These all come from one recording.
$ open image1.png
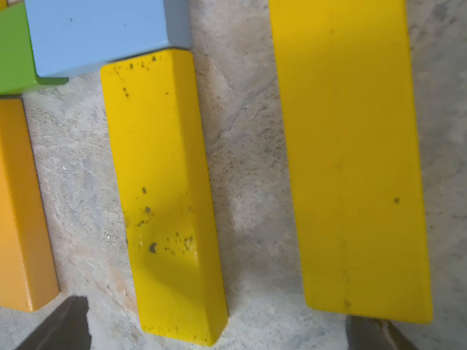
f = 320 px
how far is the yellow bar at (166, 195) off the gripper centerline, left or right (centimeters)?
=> Left: 1.6cm.
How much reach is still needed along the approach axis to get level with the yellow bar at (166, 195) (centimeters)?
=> 2.1cm.
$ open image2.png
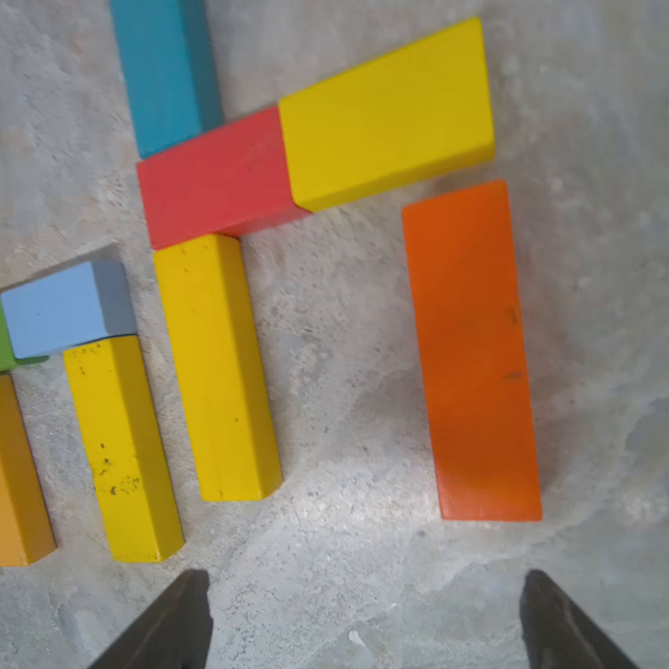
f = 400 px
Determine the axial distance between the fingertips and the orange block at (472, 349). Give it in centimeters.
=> 4.0cm.
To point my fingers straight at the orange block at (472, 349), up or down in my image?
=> Up.
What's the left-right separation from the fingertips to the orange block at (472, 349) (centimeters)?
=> Right: 3.1cm.
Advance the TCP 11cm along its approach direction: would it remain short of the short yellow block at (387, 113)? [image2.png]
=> No.
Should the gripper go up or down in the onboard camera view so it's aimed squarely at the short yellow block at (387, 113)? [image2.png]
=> Up.
